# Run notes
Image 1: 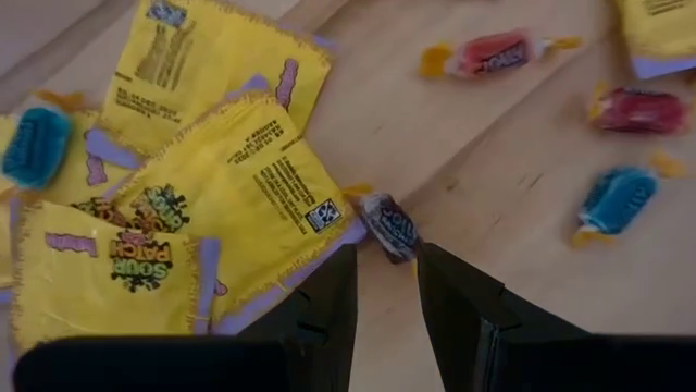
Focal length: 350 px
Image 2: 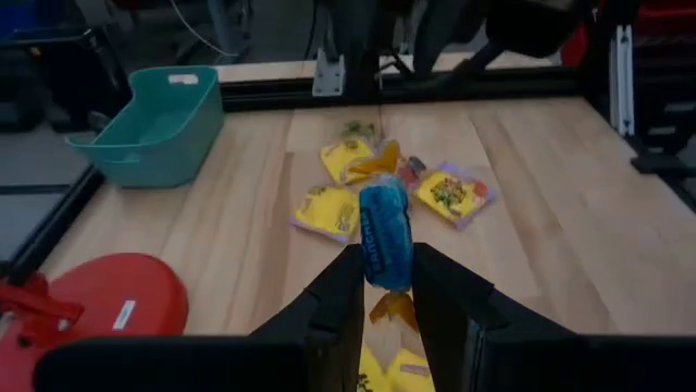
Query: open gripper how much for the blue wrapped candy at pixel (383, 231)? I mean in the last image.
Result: 14 mm
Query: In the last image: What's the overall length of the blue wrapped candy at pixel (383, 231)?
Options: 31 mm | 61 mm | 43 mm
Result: 31 mm
